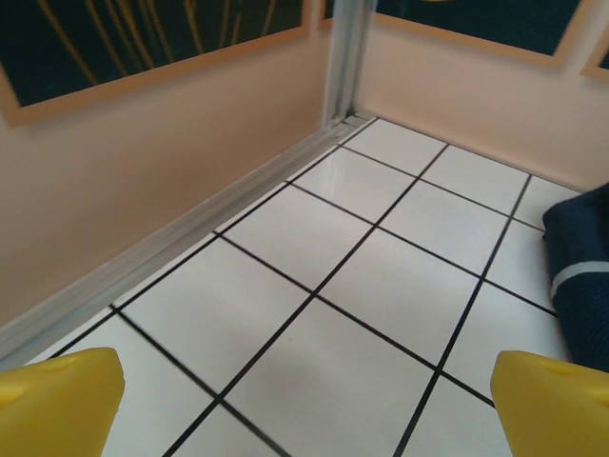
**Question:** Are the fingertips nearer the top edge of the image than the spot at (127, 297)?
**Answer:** no

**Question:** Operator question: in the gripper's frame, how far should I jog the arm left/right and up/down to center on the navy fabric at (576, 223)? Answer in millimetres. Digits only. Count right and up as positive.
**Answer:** +222, -58

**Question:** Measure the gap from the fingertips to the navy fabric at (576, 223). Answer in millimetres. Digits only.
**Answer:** 311

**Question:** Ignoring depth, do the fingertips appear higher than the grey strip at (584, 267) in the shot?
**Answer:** no

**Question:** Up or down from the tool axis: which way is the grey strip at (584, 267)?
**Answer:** down

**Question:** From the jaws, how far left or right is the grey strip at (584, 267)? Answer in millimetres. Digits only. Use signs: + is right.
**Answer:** +201

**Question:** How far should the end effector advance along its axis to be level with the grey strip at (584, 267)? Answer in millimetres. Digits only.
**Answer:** 161

